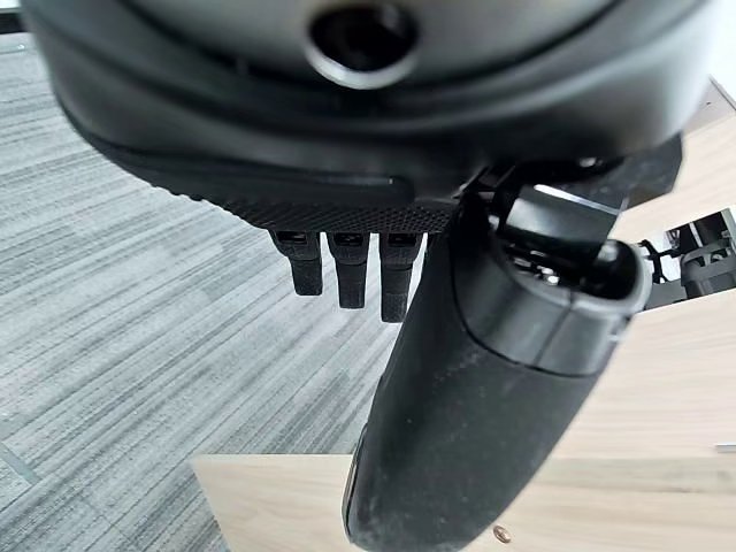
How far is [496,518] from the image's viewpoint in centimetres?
6.9

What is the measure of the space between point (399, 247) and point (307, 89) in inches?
3.33

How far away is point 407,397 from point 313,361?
79.8 centimetres

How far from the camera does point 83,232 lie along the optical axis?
0.67 m

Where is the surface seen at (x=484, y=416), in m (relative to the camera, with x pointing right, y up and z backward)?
(0.018, -0.022, -0.062)

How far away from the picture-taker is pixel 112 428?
592 mm

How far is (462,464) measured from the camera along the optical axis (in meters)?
0.07

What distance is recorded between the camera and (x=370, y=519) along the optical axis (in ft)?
0.27

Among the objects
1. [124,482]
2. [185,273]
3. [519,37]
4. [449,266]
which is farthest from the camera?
[185,273]

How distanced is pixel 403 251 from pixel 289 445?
0.73m

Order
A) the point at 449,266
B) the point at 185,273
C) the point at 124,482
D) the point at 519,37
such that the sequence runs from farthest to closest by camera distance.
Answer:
the point at 185,273 → the point at 124,482 → the point at 449,266 → the point at 519,37

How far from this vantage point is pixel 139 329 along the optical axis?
665 millimetres

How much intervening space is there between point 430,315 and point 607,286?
0.03 meters

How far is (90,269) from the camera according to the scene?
0.65 metres

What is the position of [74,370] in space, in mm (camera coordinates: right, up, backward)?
(-524, -137, -590)

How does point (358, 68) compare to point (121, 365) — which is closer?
point (358, 68)

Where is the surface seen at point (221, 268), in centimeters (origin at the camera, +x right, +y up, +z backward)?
(-37.0, 4.8, -79.4)

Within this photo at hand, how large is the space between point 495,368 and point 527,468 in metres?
0.02

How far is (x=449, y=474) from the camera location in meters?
0.07

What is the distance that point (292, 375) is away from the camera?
2.604 feet

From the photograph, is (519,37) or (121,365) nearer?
(519,37)

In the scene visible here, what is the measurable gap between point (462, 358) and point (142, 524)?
75.1 centimetres
